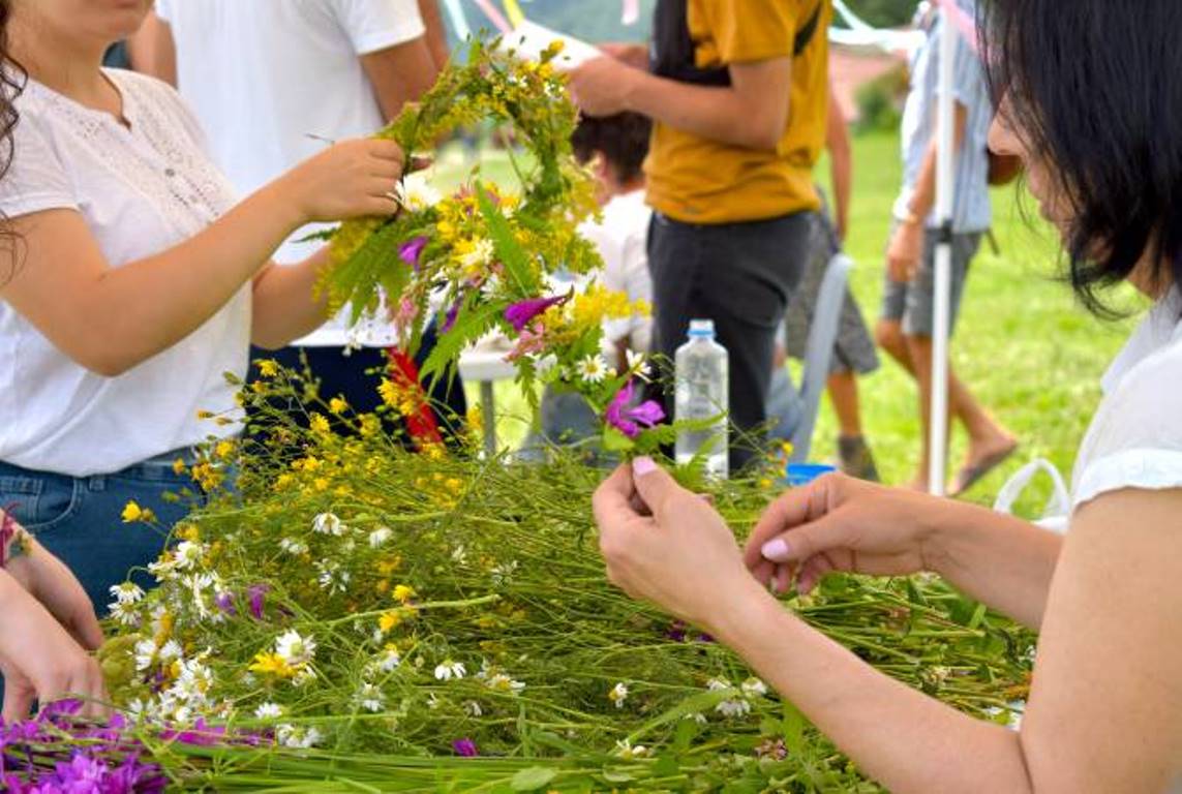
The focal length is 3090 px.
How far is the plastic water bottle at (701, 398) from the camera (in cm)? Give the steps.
Opposite edges: (710, 320), (709, 478)
Actual size ≈ 18.0 cm
Apparent size = sqrt((710 - 709)^2 + (478 - 320)^2) = 158 px
Distance = focal length * actual size / apparent size = 3090 * 18.0 / 158 = 352.0 cm
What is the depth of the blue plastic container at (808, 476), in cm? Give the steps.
Opposite edges: (785, 472), (836, 470)
Actual size ≈ 5.2 cm
Apparent size = sqrt((836 - 785)^2 + (472 - 470)^2) = 51 px
Distance = focal length * actual size / apparent size = 3090 * 5.2 / 51 = 315.1 cm
